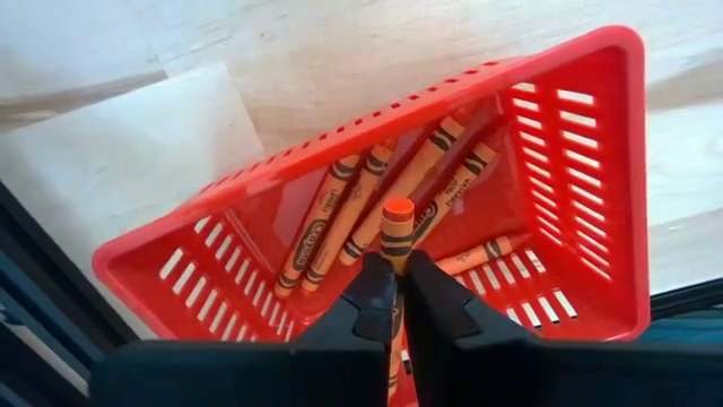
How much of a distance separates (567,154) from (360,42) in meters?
0.083

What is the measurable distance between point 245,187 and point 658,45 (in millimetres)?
165

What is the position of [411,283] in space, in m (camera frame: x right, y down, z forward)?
(0.011, 0.018, 0.084)

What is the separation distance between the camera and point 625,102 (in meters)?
0.092

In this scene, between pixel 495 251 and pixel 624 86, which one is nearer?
pixel 624 86

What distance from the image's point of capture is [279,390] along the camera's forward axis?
0.035 m

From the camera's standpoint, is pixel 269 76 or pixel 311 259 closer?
pixel 269 76

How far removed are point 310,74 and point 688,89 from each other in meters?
0.159

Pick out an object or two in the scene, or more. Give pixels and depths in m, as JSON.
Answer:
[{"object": "upright orange crayon", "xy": [394, 231], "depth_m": 0.095}, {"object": "red basket", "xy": [588, 170], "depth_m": 0.119}]

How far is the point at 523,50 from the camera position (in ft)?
0.459

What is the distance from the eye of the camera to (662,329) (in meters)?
0.229

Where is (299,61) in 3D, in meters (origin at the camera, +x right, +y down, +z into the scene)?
(-0.024, -0.054, 0.135)

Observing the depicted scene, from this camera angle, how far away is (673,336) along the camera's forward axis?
0.234m

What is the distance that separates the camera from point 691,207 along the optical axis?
7.27 inches

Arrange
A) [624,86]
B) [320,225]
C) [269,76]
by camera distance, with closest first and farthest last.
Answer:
1. [624,86]
2. [269,76]
3. [320,225]

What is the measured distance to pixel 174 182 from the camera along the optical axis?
15.4 centimetres

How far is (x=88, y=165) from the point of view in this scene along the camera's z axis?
0.483 ft
